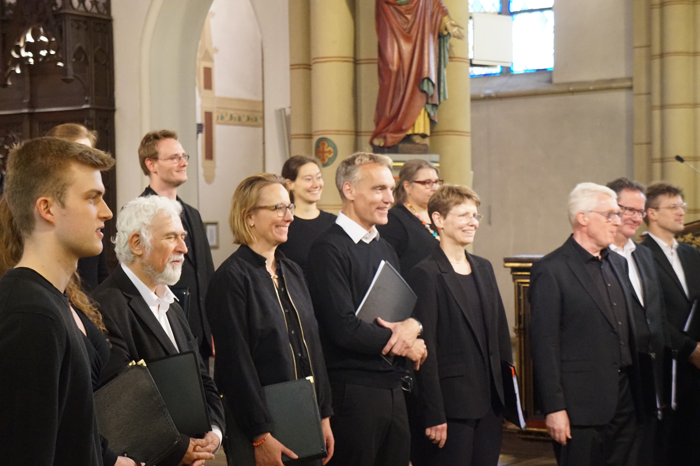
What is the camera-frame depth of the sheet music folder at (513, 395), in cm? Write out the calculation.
Edges: (503, 361), (516, 425)
Actual span across the view ~ 26.2 cm
Apparent span = sqrt((516 - 503)**2 + (425 - 361)**2) = 65 px
Focal length ~ 1590 px
Depth = focal length * actual span / apparent span = 1590 * 26.2 / 65 = 640.9 cm
